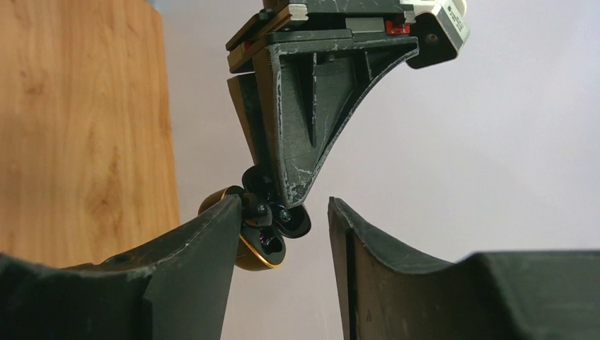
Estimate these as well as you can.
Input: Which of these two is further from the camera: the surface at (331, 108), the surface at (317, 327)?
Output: The surface at (317, 327)
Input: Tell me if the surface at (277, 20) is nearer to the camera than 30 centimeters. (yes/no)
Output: Yes
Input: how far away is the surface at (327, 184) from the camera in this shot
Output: 48.7 centimeters
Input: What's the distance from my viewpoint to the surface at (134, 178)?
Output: 47.7 centimeters
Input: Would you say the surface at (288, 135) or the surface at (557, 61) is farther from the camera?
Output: The surface at (557, 61)
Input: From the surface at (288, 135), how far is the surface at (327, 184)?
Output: 33.8 centimeters
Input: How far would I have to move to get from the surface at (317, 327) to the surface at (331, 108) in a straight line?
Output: 39.6 centimeters
